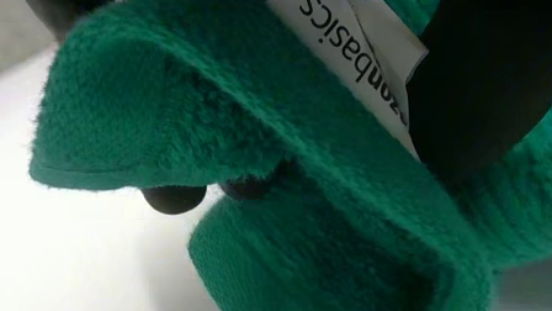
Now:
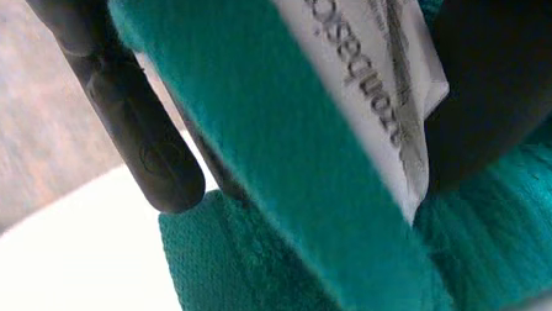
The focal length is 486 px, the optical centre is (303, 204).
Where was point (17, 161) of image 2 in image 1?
out of view
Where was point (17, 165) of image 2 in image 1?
out of view
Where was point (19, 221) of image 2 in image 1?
out of view
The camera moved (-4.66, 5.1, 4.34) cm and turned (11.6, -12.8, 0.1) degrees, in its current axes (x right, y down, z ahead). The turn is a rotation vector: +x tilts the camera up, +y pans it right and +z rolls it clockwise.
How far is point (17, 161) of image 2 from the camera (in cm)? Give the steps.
Same point in image 1: out of view, so can't triangulate
Depth ≈ 58.2 cm
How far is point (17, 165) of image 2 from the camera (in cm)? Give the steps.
Same point in image 1: out of view, so can't triangulate
Depth ≈ 58.4 cm
